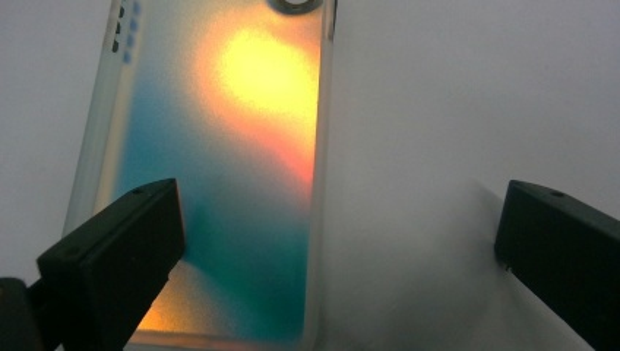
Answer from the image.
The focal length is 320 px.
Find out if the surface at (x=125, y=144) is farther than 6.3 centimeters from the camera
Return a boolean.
True
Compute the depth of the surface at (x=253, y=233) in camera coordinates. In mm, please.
97 millimeters
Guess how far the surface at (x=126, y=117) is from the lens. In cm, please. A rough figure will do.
10 centimeters
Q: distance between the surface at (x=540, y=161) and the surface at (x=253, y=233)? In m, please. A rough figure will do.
0.09 meters
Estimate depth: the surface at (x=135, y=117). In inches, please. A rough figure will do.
4 inches
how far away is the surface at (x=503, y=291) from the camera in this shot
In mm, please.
91 millimeters
